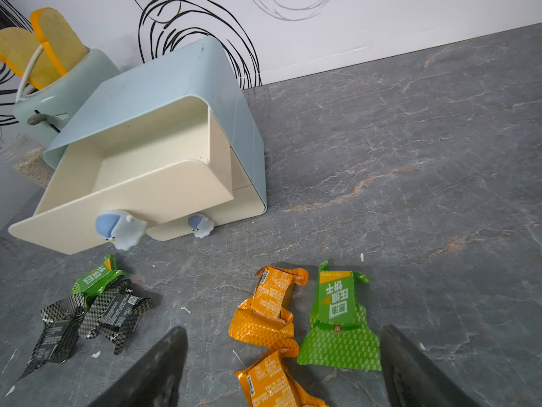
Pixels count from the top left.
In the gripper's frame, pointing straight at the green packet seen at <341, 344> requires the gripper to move down.
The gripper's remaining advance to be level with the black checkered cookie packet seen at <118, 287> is 15.7 cm.
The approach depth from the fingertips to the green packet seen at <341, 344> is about 5.8 cm.
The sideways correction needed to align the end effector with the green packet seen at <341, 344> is 4.7 cm right.
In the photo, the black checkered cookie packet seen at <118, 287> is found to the left of the gripper.
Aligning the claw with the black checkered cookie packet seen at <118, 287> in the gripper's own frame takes 22.0 cm left and 13.9 cm down.
